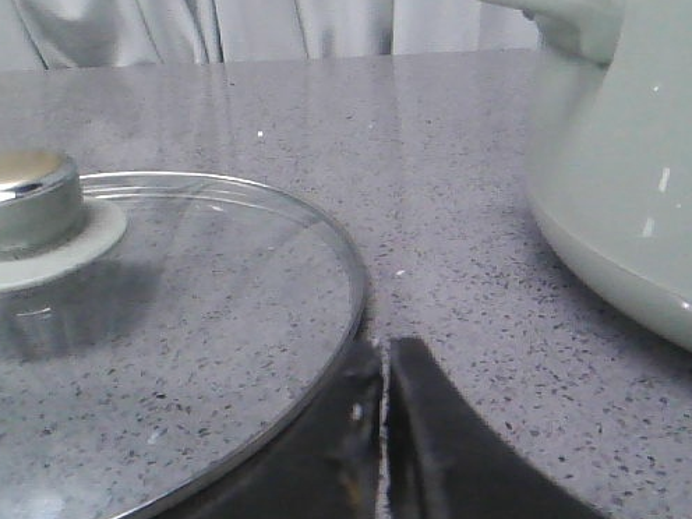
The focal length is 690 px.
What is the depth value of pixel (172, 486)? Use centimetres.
around 20.0 centimetres
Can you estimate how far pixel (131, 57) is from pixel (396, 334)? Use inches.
around 19.1 inches
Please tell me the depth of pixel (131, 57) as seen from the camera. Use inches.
around 25.0 inches
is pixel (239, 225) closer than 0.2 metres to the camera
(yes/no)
no
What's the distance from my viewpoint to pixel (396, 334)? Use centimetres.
around 25.5 centimetres
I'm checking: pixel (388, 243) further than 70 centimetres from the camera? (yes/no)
no
